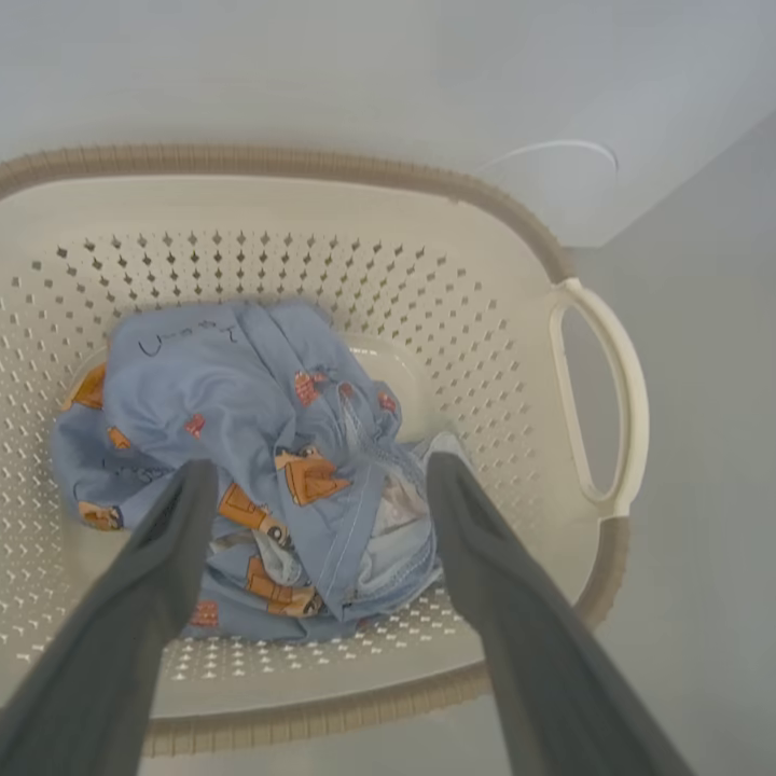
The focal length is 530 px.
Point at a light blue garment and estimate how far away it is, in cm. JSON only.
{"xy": [238, 389], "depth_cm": 26.6}
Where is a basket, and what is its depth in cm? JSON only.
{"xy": [91, 235], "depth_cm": 24.0}
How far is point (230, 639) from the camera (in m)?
0.247
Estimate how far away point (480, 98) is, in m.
0.235
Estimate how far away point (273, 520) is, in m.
0.253
